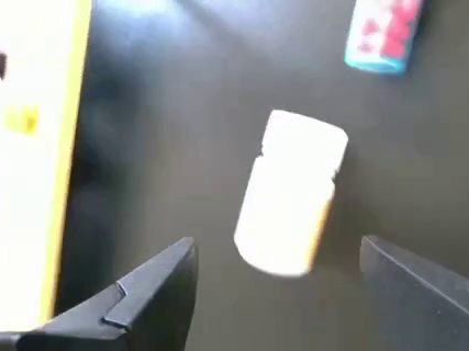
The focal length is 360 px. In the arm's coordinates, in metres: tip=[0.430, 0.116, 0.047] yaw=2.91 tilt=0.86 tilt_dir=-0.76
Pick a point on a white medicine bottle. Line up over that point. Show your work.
White medicine bottle: at (288, 192)
Going straight down, the gripper lands at: (371, 243)
Gap right in the image ≈ -0.021 m
Gap up in the image ≈ 0.021 m
Image right, in the arm's axes = (cos(yaw), sin(yaw)) = (cos(2.91), sin(2.91)) = (-0.973, 0.230)
Image up, in the arm's axes = (-sin(yaw), cos(yaw)) = (-0.230, -0.973)
Move = gap right * image right + gap up * image up = -0.021 * (-0.973, 0.230) + 0.021 * (-0.230, -0.973) = (0.016, -0.025) m
Target = tip + move = (0.430, 0.116) + (0.016, -0.025) = (0.446, 0.091) m
Distance to move = sqrt(0.016^2 + (-0.025)^2) = 0.030 m
Lined up before the move (within 0.02 m)? 0.030 >= 0.02, so no
